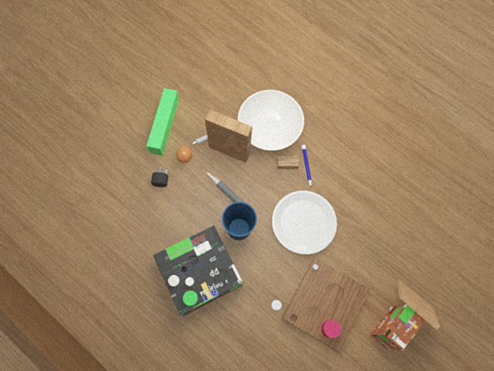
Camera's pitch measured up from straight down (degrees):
18°
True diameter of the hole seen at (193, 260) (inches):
0.8 inches
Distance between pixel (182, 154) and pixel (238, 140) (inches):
6.0 inches
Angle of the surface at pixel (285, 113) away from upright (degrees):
45°
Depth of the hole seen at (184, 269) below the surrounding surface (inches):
0.8 inches
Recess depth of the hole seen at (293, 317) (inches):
0.5 inches
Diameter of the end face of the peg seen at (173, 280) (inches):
0.9 inches
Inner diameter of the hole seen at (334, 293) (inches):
1.7 inches
